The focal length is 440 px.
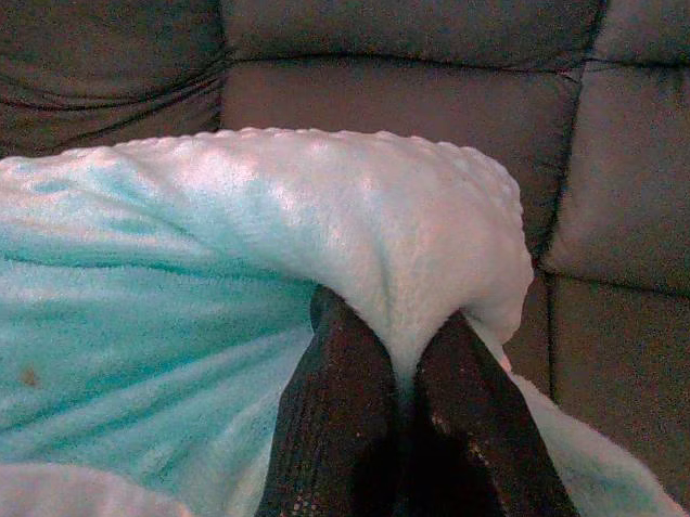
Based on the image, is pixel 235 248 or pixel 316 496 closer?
pixel 316 496

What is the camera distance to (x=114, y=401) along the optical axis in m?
0.097

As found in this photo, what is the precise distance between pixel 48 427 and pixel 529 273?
0.385 ft

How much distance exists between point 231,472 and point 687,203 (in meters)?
0.589

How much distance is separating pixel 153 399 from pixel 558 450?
8.3 cm

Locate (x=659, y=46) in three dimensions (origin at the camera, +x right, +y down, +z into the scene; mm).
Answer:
(356, -241, 492)

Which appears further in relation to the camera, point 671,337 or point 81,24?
point 81,24

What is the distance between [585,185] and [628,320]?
17.0cm

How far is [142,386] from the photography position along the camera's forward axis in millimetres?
99

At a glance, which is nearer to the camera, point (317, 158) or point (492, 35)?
point (317, 158)

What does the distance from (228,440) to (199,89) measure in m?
0.713

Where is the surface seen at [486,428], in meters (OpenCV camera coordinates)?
(0.019, 0.023, 0.060)

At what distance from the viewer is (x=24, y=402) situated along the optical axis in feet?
0.311

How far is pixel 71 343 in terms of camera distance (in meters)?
0.099

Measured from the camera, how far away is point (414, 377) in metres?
0.069

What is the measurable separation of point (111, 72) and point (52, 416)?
72.7 centimetres

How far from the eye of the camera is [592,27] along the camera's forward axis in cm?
50.9

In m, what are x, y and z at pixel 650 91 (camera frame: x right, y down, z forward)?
(0.358, -0.196, 0.508)

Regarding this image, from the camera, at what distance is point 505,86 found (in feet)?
1.837

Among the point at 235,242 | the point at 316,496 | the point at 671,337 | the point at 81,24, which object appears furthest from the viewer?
the point at 81,24

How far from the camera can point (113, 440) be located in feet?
0.312

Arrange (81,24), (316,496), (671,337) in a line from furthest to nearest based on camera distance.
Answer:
(81,24)
(671,337)
(316,496)

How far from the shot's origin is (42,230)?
108mm
